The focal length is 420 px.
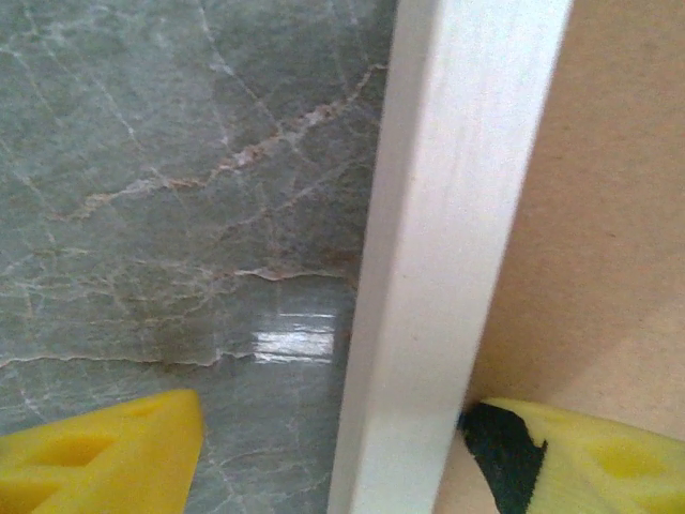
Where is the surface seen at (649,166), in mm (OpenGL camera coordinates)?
(69, 20, -93)

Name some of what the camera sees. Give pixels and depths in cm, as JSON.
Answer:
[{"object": "backing board", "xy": [599, 236], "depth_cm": 9.7}]

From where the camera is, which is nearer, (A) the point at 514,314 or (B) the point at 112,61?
(B) the point at 112,61

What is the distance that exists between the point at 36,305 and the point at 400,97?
0.285 ft

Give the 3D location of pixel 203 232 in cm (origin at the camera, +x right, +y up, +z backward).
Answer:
(-2.8, 0.5, -8.8)

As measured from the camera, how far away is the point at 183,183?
0.084m

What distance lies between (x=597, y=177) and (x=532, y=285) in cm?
2.8

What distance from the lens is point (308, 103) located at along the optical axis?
0.264 ft

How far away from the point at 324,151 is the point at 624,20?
6.2 centimetres

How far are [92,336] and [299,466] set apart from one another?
6.4 centimetres

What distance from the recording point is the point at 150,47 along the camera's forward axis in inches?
2.91

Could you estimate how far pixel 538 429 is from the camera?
0.072 meters

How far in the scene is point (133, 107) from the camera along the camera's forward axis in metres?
0.077

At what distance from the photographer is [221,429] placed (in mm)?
109

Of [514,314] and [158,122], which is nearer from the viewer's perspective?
[158,122]

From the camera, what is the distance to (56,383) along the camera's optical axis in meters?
0.099

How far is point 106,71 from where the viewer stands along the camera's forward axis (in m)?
0.075
